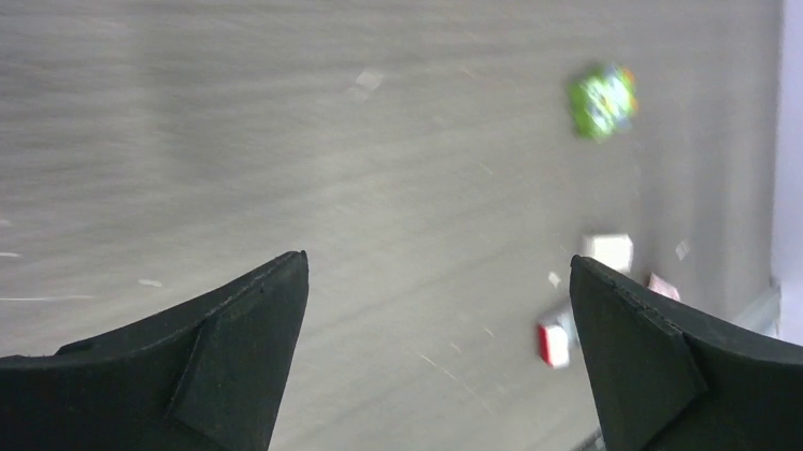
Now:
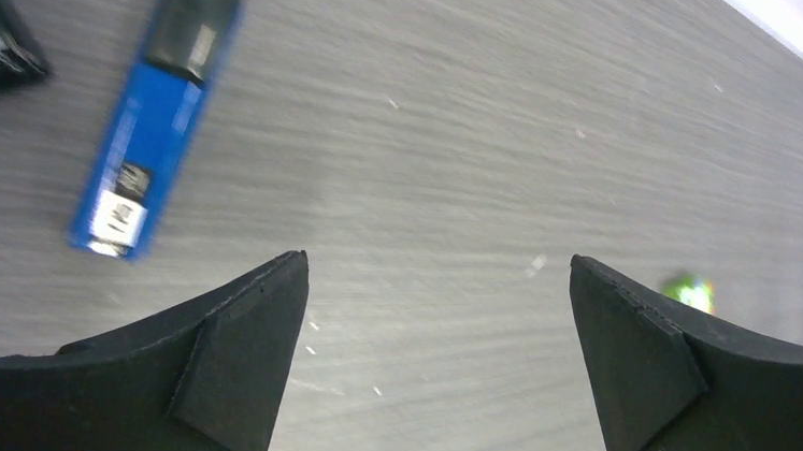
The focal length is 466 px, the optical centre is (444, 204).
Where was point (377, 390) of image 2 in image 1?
[163, 283]
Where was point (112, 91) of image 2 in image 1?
out of view
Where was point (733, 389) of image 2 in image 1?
on the gripper
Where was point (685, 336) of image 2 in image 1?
on the gripper
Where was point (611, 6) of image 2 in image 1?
out of view
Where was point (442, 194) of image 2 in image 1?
[181, 4]
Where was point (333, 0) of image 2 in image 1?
out of view
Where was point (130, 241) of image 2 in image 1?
out of view
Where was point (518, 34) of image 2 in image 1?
out of view
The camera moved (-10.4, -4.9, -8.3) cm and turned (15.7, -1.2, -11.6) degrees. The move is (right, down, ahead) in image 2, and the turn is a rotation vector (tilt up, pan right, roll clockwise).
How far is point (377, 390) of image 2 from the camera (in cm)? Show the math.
Same point in image 1: (163, 283)
Lens distortion: small
With the camera's turn undone = (163, 283) rotated by (-15.7, 1.2, 11.6) degrees = (133, 358)
Shift in x = 133 - 377 = -244 px
Pixels from centre = 133 - 444 = -311 px
Depth = (focal length × move right - pixels from centre × move ahead) / shift = (466 × (-10.4) - (-311) × (-8.3)) / (-244) = (-4846.4 - 2581.3) / (-244) = -7427.7 / (-244) = 30.4 cm
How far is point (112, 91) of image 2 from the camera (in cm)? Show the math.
Same point in image 1: out of view, so can't triangulate
Depth ≈ 21.8 cm
